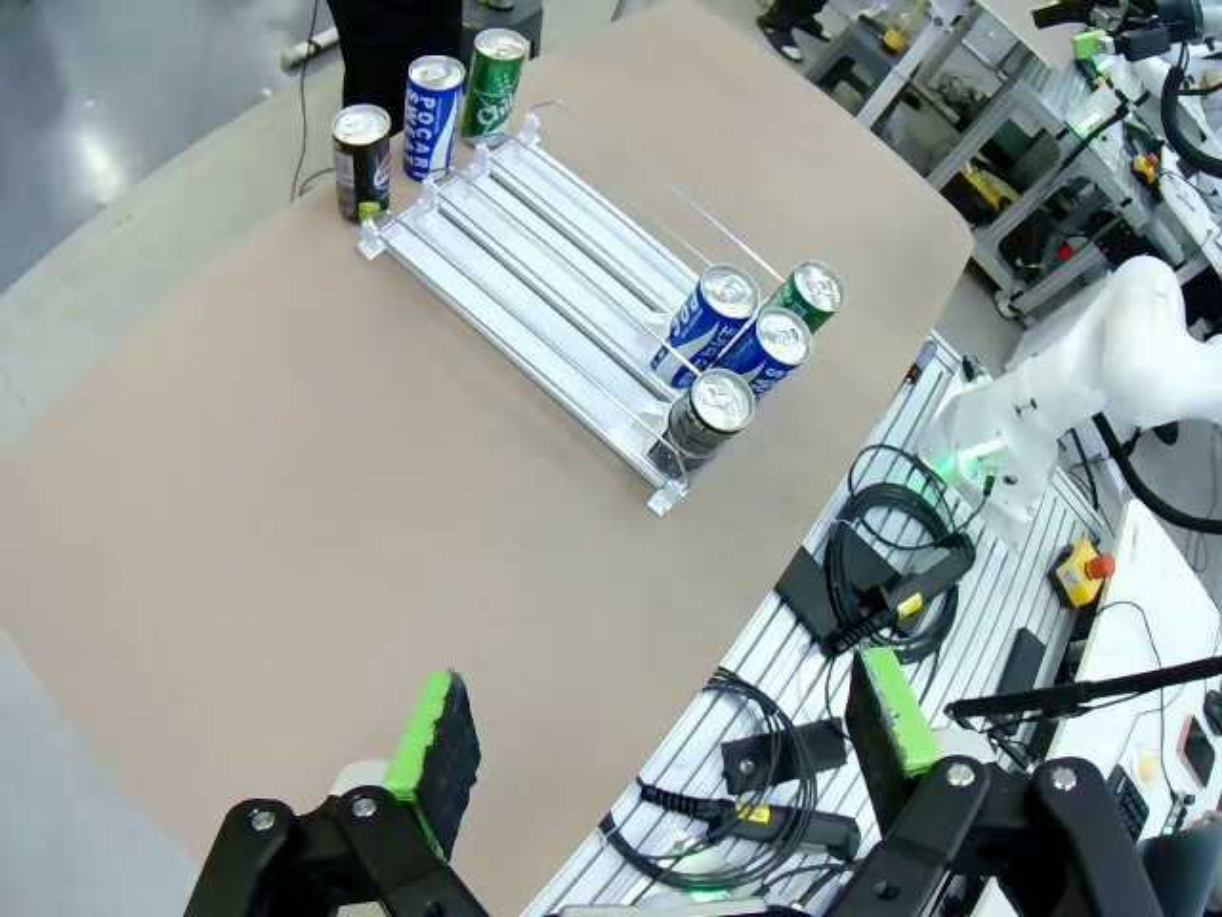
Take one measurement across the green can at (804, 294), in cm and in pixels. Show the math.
True size ≈ 4.7 cm
Endpoints: (788, 279), (829, 317)
Size in pixels = √((829 - 788)² + (317 - 279)²) = 56 px
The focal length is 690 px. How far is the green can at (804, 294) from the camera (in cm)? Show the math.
Distance from the camera = focal length × true size / size in pixels = 690 × 4.7 / 56 = 57.9 cm
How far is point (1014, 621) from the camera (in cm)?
87.0
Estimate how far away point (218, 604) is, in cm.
48.0
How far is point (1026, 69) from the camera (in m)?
1.64
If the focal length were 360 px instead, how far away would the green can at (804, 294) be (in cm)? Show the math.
Distance from the camera = focal length × true size / size in pixels = 360 × 4.7 / 56 = 30.2 cm
